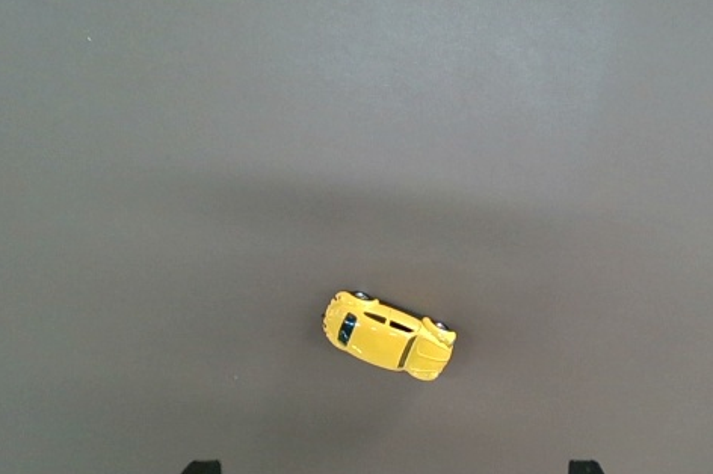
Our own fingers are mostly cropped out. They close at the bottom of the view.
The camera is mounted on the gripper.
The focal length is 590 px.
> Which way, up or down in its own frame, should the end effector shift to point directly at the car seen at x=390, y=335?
down
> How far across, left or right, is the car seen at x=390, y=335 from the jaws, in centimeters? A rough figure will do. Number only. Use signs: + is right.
-2
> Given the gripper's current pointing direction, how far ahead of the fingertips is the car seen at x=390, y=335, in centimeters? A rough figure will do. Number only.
28
